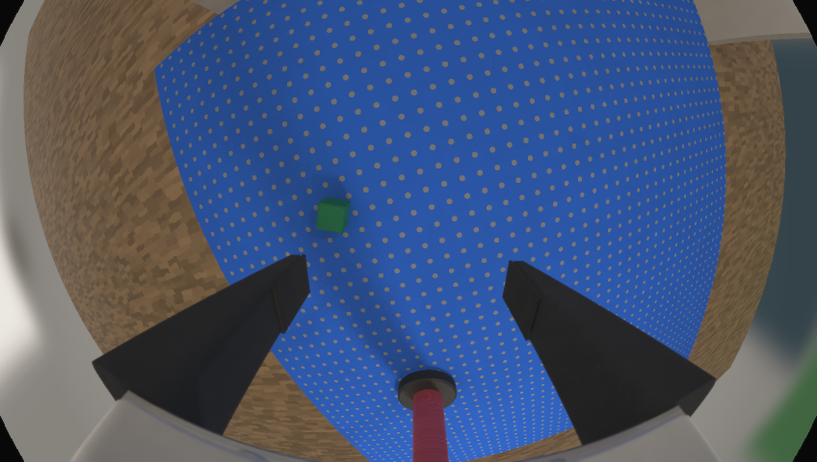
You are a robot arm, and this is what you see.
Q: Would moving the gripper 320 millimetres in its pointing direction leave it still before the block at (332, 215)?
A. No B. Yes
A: A
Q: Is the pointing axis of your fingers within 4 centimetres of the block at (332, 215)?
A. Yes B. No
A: B
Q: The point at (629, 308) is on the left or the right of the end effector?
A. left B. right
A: B
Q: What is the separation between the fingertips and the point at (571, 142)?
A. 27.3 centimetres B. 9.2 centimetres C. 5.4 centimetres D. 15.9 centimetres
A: A
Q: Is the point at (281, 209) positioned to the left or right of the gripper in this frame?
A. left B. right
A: A
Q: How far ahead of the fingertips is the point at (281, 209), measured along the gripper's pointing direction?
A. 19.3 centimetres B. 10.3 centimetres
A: A
